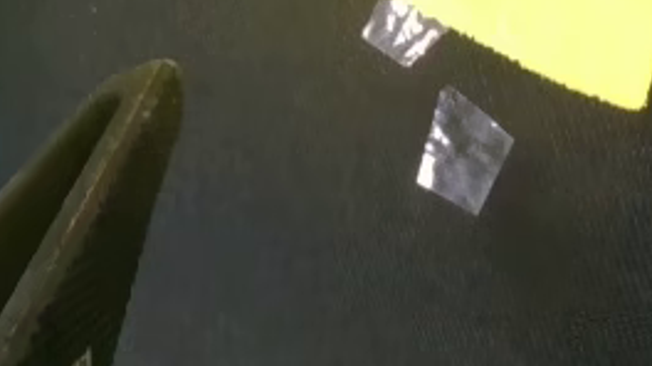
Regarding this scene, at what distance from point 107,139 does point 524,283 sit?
12.3 centimetres

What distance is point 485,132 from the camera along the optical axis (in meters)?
0.187

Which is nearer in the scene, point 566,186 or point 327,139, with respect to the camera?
point 566,186

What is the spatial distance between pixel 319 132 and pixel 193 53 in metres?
0.042

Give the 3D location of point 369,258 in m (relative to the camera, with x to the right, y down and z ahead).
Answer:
(0.012, 0.020, 0.215)

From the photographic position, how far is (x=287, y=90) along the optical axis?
209mm

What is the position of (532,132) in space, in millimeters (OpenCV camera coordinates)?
(48, -12, 182)

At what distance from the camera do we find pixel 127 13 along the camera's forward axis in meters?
0.225

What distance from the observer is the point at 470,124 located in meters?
0.188

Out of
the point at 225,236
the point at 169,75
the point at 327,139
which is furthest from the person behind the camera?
the point at 225,236

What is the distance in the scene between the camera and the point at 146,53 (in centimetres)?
22.6

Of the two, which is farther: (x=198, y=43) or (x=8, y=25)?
(x=8, y=25)

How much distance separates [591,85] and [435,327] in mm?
80

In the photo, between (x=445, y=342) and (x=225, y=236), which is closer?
(x=445, y=342)

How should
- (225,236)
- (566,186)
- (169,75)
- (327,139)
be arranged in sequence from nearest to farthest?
(169,75) < (566,186) < (327,139) < (225,236)

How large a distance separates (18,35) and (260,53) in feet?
0.276

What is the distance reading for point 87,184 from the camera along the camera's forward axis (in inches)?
3.86

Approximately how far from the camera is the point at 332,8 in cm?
19.5

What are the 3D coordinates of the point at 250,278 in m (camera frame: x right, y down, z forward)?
(-0.021, 0.027, 0.236)

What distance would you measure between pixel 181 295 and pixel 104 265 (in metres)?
0.156

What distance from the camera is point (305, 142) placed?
0.695ft

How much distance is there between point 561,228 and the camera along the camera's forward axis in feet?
0.612

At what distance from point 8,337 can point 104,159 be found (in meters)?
0.027
